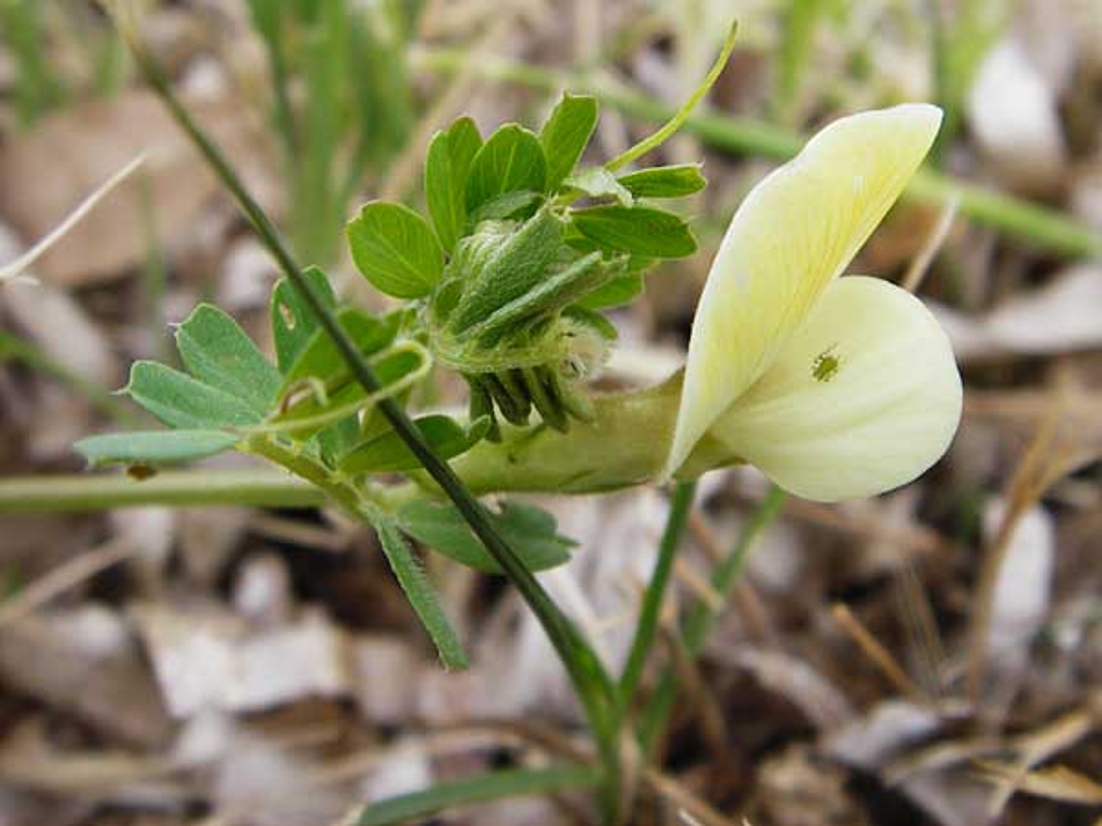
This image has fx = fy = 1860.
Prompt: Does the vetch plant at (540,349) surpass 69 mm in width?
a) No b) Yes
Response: a

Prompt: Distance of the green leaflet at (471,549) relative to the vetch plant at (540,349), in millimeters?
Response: 14 mm.

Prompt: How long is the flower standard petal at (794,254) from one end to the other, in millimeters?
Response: 22 mm.

